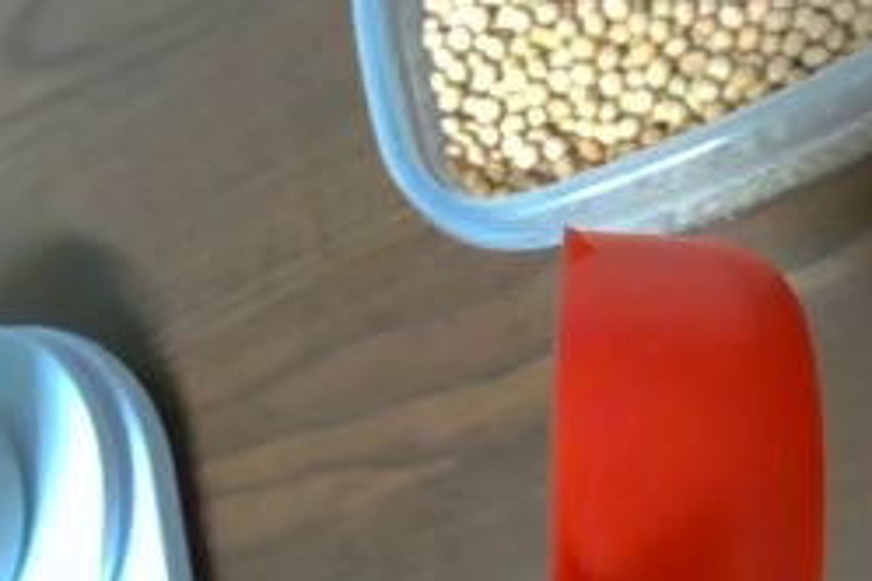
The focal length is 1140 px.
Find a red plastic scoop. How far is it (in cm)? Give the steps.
Location: (691, 467)
Opposite edges: (556, 493), (822, 499)
Size in pixels = sqrt((822 - 556)**2 + (499 - 493)**2) = 266 px
Real size ~ 2.8 cm
Depth = focal length * real size / size in pixels = 1140 * 2.8 / 266 = 12.0 cm
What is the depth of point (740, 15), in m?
0.271
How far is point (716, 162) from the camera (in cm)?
25.2
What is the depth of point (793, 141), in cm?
24.8
